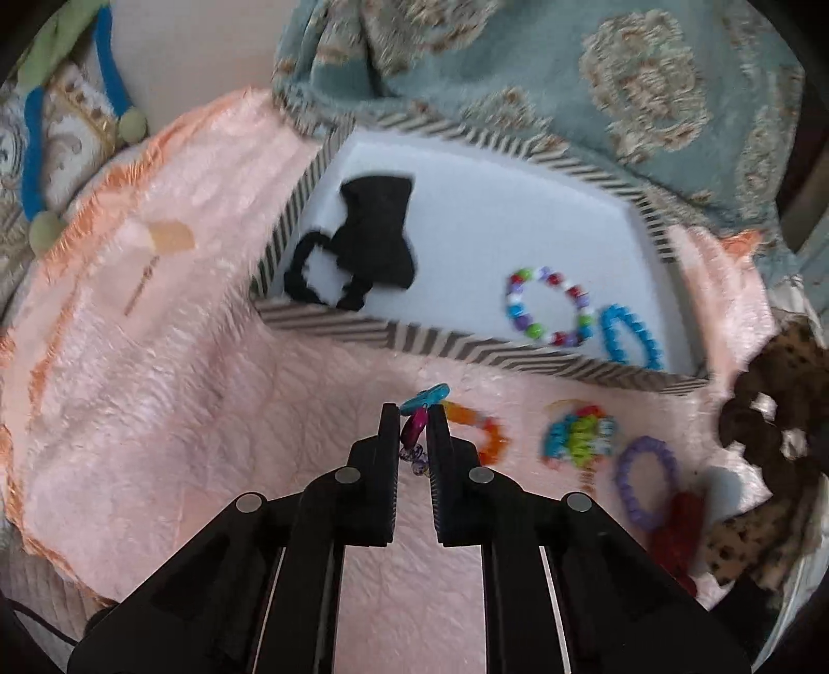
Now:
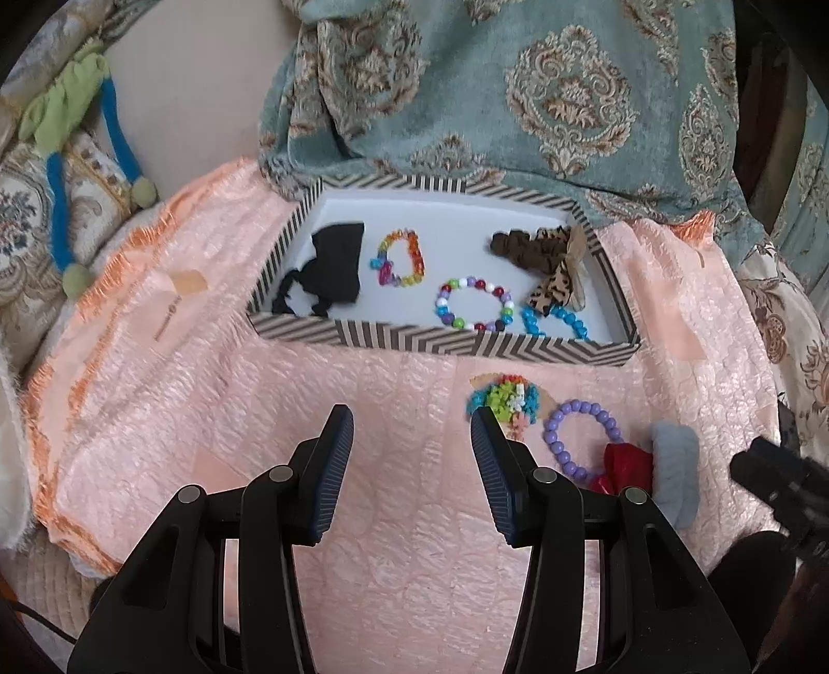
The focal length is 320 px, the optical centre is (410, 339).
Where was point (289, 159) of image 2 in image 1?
[311, 89]
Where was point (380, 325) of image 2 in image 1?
[453, 335]
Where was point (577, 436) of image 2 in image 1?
[645, 481]
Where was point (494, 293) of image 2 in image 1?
[568, 293]
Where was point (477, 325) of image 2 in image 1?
[555, 336]
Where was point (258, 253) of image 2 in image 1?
[266, 202]
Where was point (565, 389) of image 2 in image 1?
[634, 421]
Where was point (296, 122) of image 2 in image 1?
[326, 47]
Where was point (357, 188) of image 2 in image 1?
[397, 132]
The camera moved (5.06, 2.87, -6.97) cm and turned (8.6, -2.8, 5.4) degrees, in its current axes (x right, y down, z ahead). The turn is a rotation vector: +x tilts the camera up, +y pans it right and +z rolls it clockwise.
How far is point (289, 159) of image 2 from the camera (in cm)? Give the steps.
In image 1: (311, 89)
Lens distortion: too large to triangulate
Depth by eye: about 38.2 cm
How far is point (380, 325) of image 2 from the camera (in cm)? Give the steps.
In image 1: (453, 335)
Lens distortion: small
Corrected for the turn = (453, 335) rotated by (-8.6, 2.8, -5.4) degrees = (471, 379)
Parallax in x = 471 - 380 = 91 px
Pixels from centre = 471 - 410 = 61 px
Depth = (focal length * move right - pixels from centre * move ahead) / parallax = (320 * 5.06 - 61 * (-6.97)) / 91 = (1619.2 - (-425.17)) / 91 = 2044.37 / 91 = 22.5 cm
